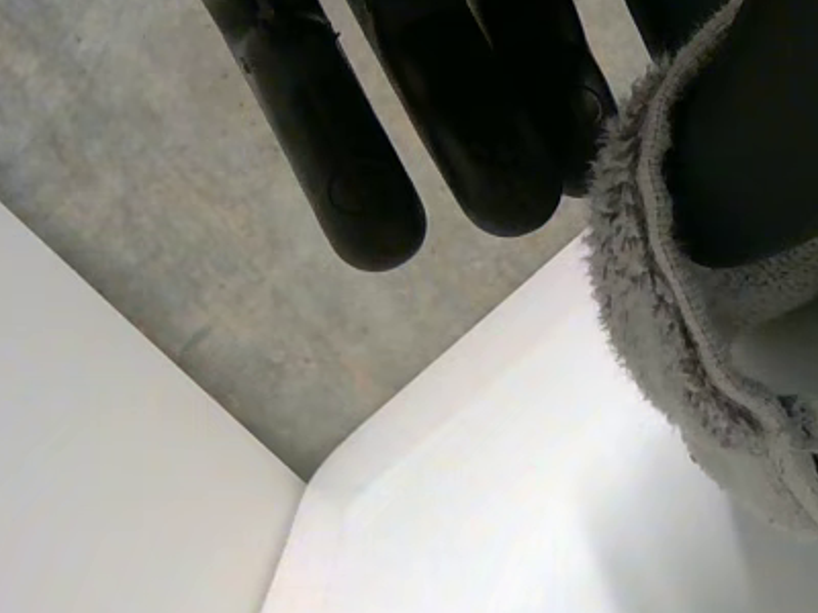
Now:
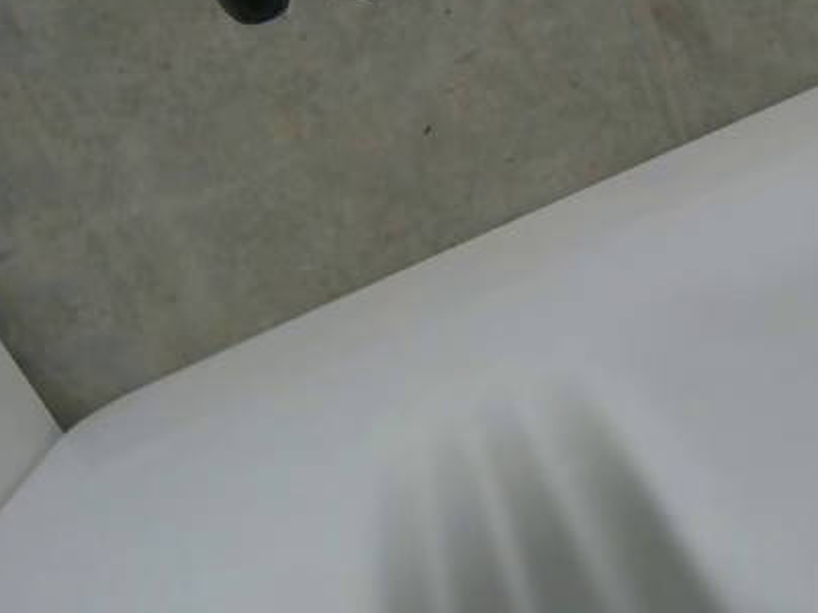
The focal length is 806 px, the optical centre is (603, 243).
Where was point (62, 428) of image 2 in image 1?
[304, 479]
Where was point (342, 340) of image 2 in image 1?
[541, 319]
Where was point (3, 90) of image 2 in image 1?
[157, 175]
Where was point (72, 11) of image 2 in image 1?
[193, 79]
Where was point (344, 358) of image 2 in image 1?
[552, 334]
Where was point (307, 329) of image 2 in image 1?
[501, 322]
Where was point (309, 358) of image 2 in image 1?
[515, 346]
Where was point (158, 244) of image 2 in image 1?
[336, 280]
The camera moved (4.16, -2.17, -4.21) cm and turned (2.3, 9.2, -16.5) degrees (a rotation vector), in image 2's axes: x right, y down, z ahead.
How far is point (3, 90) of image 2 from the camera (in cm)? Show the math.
In image 1: (157, 175)
Lens distortion: small
Without the rotation = (157, 175) rotated by (-2.3, -9.2, 16.5) degrees = (14, 45)
Parallax in y = 45 - 90 = -45 px
Pixels from centre = 45 - 243 = -198 px
Depth = (focal length * move down - pixels from centre * move ahead) / parallax = (806 * (-2.17) - (-198) * (-4.21)) / (-45) = (-1749.02 - 833.58) / (-45) = -2582.6 / (-45) = 57.4 cm
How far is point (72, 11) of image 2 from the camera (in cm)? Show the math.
In image 1: (193, 79)
Lens distortion: small
Without the rotation = (193, 79) rotated by (-2.3, -9.2, 16.5) degrees = (89, -40)
Parallax in y = -40 - 11 = -51 px
Pixels from centre = -40 - 243 = -283 px
Depth = (focal length * move down - pixels from centre * move ahead) / parallax = (806 * (-2.17) - (-283) * (-4.21)) / (-51) = (-1749.02 - 1191.43) / (-51) = -2940.45 / (-51) = 57.7 cm
